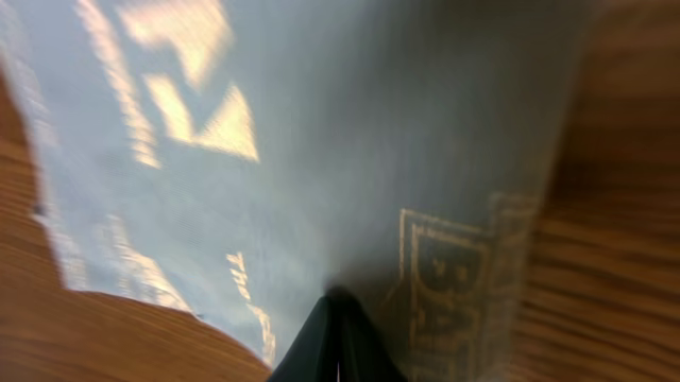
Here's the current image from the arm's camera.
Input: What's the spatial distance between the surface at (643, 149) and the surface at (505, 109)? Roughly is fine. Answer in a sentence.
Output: I'd say 36 mm.
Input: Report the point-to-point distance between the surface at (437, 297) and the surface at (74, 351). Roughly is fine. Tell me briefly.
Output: Approximately 286 mm.
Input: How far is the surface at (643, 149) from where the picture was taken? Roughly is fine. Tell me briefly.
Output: About 90 mm from the camera.
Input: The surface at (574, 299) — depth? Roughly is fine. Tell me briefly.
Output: Estimated at 109 mm.
